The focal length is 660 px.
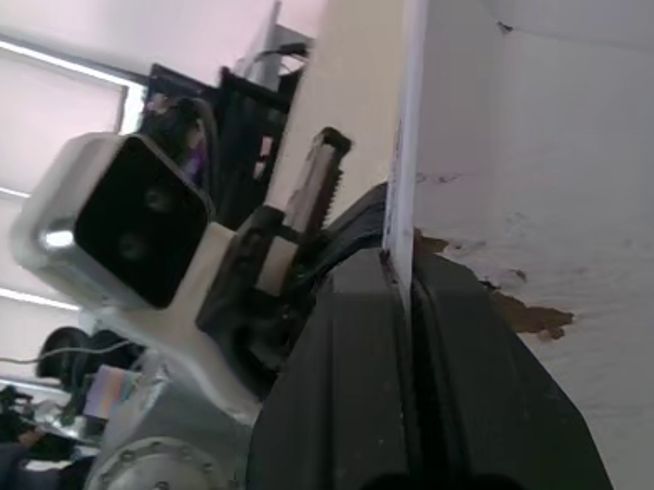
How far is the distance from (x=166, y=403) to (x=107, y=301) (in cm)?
9.4

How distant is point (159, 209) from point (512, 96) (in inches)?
4.56

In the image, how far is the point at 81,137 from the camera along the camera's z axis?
0.185 metres

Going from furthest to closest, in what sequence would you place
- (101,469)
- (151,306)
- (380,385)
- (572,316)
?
1. (101,469)
2. (151,306)
3. (572,316)
4. (380,385)

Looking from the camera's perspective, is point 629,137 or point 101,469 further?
point 101,469

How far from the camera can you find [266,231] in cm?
20.7

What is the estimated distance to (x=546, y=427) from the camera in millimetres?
64

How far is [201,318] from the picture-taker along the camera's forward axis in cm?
18.9

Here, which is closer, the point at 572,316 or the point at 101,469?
the point at 572,316

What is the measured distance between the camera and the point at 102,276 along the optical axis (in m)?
0.173

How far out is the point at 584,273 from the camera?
0.108m

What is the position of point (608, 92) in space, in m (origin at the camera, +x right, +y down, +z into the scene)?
(0.050, -0.027, 0.114)

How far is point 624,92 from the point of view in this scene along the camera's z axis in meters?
0.115

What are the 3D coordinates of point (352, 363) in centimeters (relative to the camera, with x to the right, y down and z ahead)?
(0.3, 1.2, 6.8)

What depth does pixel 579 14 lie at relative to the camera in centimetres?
11.8

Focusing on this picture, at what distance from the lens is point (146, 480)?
0.259m

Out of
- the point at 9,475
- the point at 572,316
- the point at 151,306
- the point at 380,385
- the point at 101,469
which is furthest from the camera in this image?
the point at 9,475

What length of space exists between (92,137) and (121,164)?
1.2 cm

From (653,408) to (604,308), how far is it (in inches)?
0.67

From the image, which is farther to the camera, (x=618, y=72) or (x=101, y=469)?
(x=101, y=469)

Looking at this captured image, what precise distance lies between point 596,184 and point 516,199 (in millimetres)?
14

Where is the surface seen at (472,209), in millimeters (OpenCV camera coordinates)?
(24, -6, 110)

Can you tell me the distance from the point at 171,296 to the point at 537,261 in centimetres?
11.8
